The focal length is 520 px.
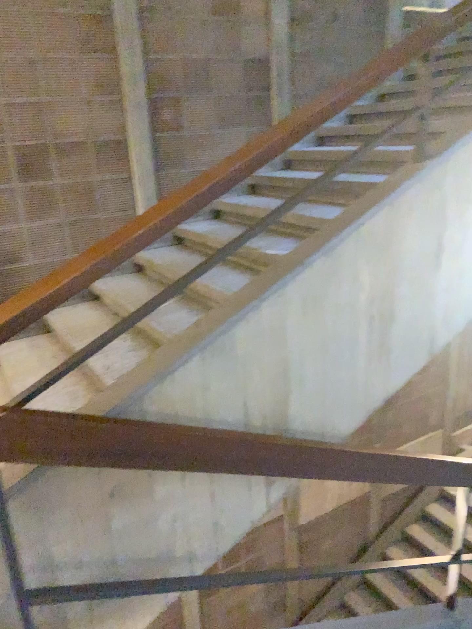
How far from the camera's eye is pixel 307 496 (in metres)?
2.04

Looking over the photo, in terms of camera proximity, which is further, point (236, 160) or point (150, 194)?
point (150, 194)

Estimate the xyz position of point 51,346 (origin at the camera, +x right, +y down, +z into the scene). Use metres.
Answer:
(-1.12, 0.24, 3.19)

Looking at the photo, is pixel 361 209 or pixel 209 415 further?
pixel 361 209

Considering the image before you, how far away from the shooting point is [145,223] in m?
1.44

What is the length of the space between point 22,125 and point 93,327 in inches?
54.4

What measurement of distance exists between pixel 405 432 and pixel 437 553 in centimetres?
64

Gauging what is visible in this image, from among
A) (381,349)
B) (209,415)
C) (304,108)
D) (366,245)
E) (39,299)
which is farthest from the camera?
(381,349)

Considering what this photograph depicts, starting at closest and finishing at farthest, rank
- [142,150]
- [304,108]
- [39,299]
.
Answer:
[39,299]
[304,108]
[142,150]

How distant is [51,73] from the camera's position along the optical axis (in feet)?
10.7

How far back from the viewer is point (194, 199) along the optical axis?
55.0 inches

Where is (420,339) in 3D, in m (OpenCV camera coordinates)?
(0.75, 0.13, 2.10)

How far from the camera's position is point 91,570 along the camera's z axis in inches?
62.6

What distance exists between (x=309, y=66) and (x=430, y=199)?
2840mm

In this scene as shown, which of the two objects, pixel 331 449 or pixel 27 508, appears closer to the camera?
pixel 27 508

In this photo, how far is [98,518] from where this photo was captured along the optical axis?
5.10 ft

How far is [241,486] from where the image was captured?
1.84 metres

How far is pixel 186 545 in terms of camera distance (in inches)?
69.4

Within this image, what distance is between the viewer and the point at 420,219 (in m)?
1.89

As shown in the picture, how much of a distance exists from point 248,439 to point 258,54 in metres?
3.29

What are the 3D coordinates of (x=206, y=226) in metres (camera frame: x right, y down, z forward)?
(-0.20, -0.58, 3.69)

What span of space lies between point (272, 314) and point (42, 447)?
32.0 inches

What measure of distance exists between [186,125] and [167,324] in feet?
6.26
